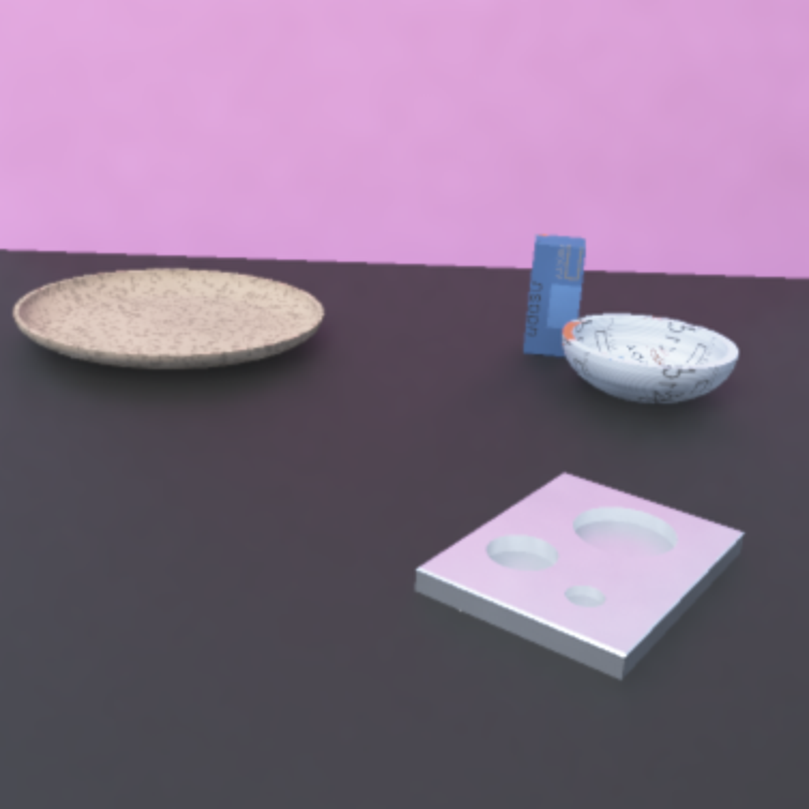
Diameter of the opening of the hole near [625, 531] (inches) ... 1.5in
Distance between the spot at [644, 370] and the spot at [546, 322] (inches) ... 3.6in
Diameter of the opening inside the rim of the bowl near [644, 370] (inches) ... 3.1in
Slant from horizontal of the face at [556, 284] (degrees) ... 90 deg
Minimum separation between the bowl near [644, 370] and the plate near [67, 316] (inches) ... 5.1in
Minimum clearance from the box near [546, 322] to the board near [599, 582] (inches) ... 6.8in
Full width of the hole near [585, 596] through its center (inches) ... 0.5in
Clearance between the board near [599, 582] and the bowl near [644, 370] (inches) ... 3.9in
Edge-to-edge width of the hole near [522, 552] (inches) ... 1.0in
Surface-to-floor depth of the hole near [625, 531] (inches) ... 0.2in
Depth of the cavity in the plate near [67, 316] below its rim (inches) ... 0.5in
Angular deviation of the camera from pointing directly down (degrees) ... 69 deg
